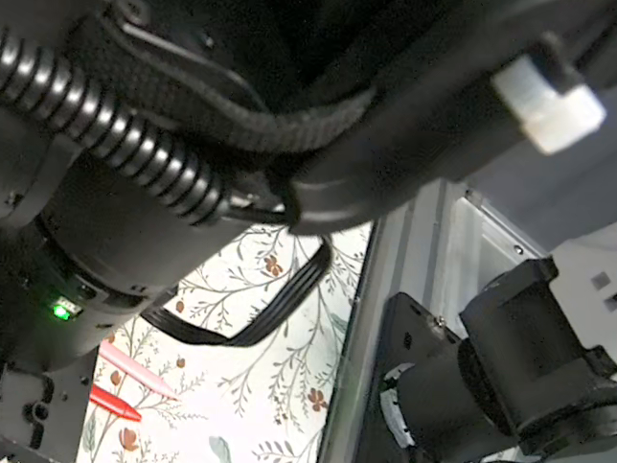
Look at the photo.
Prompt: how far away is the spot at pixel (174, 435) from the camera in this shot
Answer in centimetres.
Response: 35 centimetres

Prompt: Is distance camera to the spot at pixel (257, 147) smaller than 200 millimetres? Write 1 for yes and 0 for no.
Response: 1

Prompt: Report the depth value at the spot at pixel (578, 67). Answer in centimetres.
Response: 11 centimetres

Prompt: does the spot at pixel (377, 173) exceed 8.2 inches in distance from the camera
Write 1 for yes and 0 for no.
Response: 0

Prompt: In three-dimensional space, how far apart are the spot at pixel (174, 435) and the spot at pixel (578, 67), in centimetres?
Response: 29 centimetres

